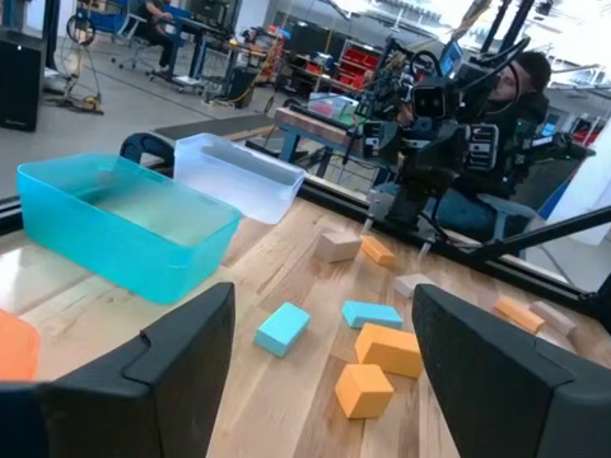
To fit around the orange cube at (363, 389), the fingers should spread 4.6 cm.
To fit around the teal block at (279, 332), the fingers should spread 3.3 cm.
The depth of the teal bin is 47.9 cm.
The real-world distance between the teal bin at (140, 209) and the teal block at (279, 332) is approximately 23.4 cm.
